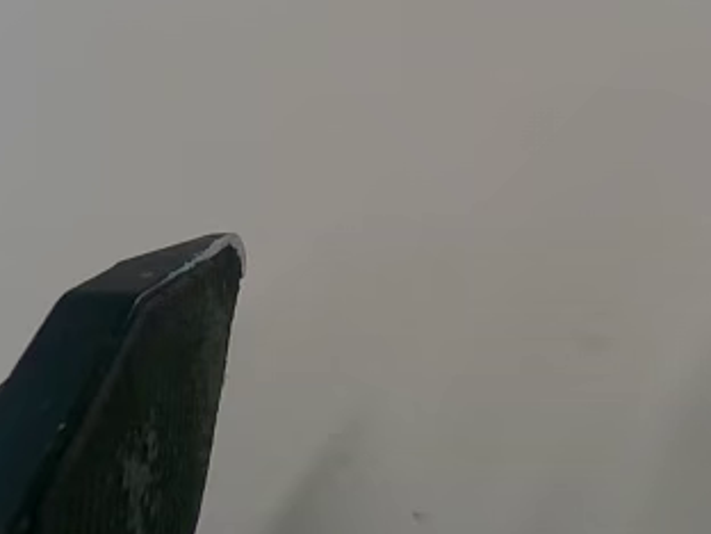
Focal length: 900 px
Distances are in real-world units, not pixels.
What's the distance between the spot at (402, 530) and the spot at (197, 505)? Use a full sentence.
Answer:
A straight line from the spot at (402, 530) to the spot at (197, 505) would be 47 millimetres long.
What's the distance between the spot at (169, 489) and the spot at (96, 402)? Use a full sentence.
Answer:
A straight line from the spot at (169, 489) to the spot at (96, 402) would be 17 millimetres long.
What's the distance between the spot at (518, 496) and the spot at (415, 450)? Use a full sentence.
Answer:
A straight line from the spot at (518, 496) to the spot at (415, 450) would be 17 millimetres long.
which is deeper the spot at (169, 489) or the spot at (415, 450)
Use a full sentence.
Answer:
Of the spot at (169, 489) and the spot at (415, 450), the camera is farther from the spot at (415, 450).
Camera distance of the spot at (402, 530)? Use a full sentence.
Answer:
The image puts the spot at (402, 530) at a depth of 130 millimetres.
